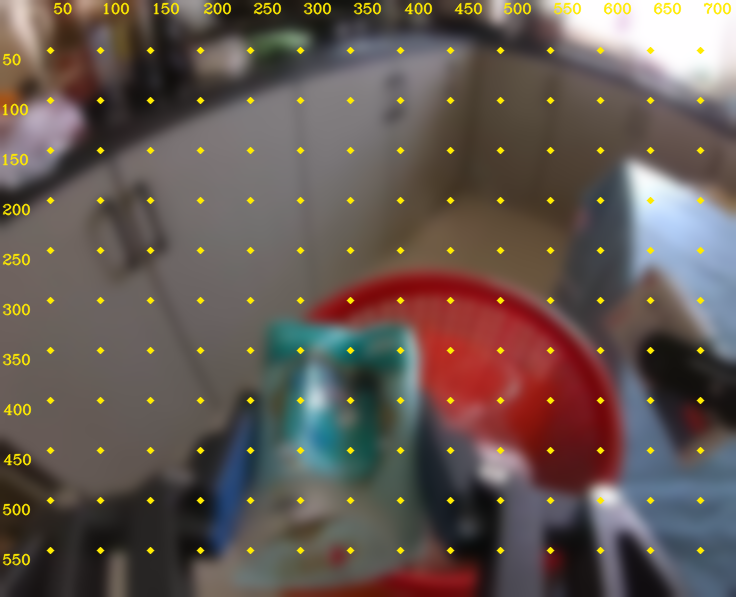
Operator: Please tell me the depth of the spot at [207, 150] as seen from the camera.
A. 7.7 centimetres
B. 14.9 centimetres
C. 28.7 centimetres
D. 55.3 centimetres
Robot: D.
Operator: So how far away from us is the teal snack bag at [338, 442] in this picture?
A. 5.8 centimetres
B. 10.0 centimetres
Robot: B.
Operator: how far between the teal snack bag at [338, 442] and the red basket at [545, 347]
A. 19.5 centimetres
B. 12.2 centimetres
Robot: A.
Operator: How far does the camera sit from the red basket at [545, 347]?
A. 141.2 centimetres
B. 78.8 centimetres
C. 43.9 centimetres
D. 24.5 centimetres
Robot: D.
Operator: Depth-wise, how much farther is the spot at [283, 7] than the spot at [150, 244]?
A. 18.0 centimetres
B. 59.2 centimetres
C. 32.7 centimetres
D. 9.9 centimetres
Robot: A.
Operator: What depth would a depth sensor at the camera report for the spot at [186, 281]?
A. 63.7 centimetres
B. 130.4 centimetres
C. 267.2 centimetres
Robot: A.
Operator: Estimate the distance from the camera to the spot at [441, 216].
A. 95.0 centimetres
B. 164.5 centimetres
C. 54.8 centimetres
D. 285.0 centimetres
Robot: B.
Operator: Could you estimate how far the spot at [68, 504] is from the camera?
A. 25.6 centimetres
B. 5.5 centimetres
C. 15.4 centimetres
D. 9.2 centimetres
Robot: B.
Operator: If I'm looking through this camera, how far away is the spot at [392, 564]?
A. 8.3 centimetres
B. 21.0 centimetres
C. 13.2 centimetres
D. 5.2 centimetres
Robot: A.
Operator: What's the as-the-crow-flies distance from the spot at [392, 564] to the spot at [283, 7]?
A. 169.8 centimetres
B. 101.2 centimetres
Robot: B.
